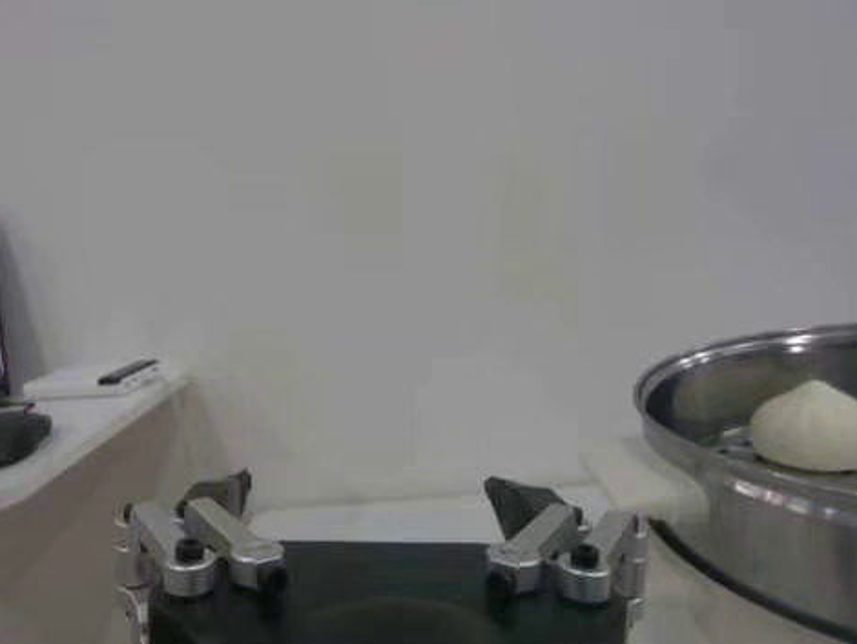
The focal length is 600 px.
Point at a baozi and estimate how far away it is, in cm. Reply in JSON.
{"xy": [815, 424], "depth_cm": 40.0}
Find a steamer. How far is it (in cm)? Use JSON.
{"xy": [783, 520], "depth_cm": 27.3}
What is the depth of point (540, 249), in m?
0.69
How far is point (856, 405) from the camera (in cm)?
40.3
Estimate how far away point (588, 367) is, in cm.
70.1
